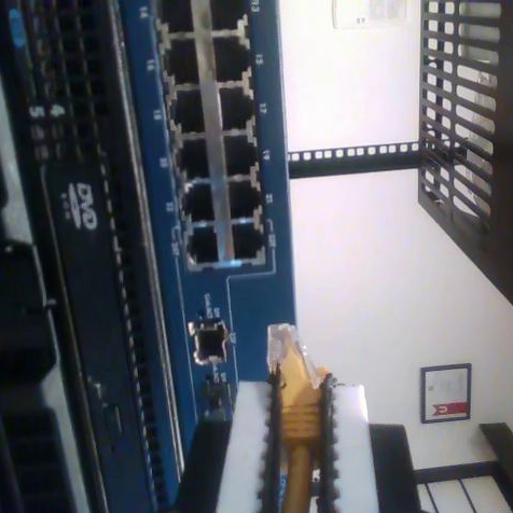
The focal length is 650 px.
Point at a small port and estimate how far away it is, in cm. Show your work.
Pixel: (209, 333)
Opposite edges: (206, 319), (214, 363)
Size in the image = sqrt((214 - 206)^2 + (363 - 319)^2) = 45 px
Actual size: about 1.6 cm
Depth = focal length * actual size / size in the image = 650 * 1.6 / 45 = 23.1 cm
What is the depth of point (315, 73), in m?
2.135
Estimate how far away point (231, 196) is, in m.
0.208
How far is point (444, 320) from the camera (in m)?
3.109
